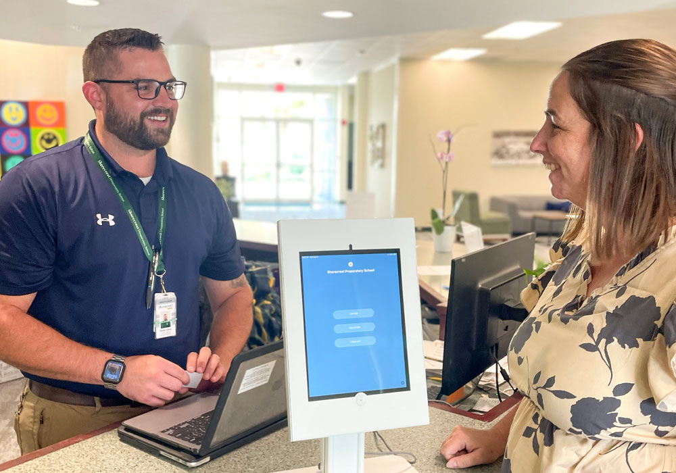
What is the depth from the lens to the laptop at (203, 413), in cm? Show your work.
Edge pixels: (119, 439), (285, 362)
Real size parallel to the image plane ≈ 38.3 cm
Size in pixels = √((285 - 119)² + (439 - 362)²) = 183 px
Focal length ≈ 570 px
Distance from the camera = focal length × real size / size in pixels = 570 × 38.3 / 183 = 119.3 cm
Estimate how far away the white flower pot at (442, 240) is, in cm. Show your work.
Edge pixels: (446, 225), (446, 253)
Real size parallel to the image plane ≈ 19.1 cm
Size in pixels = 253 - 225 = 28 px
Distance from the camera = focal length × real size / size in pixels = 570 × 19.1 / 28 = 388.8 cm
